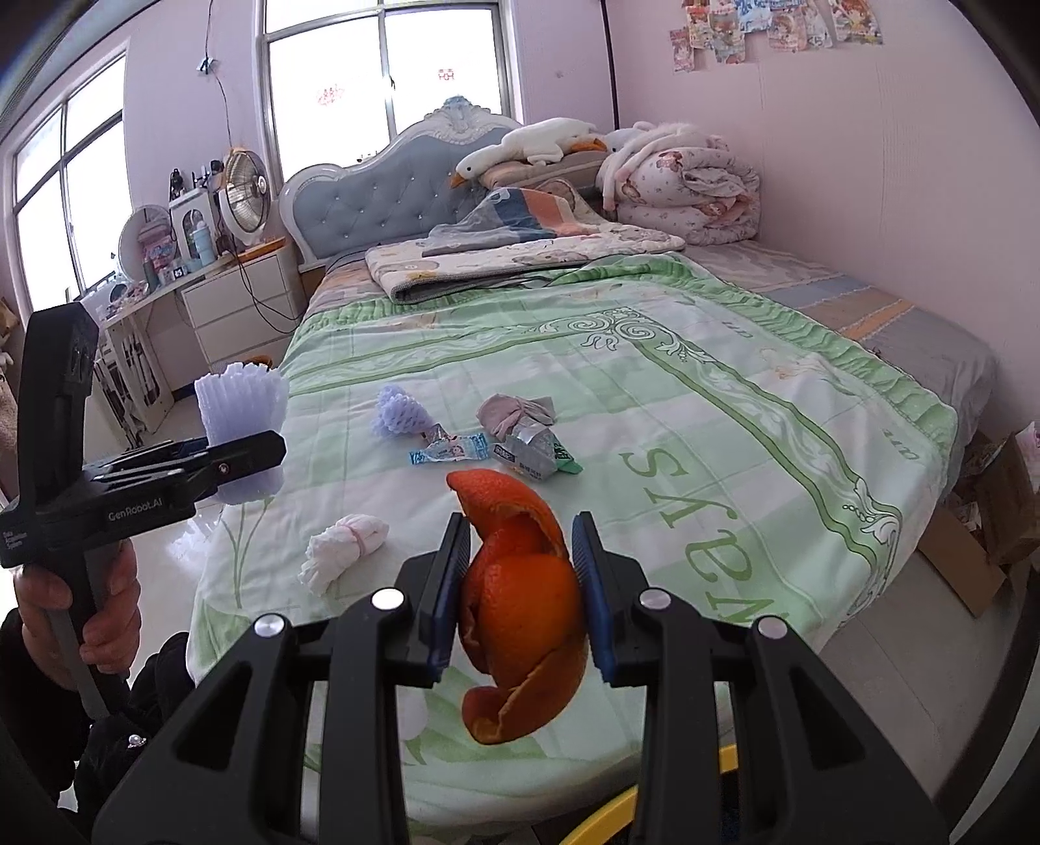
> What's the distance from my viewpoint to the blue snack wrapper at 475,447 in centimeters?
41.0 centimetres.
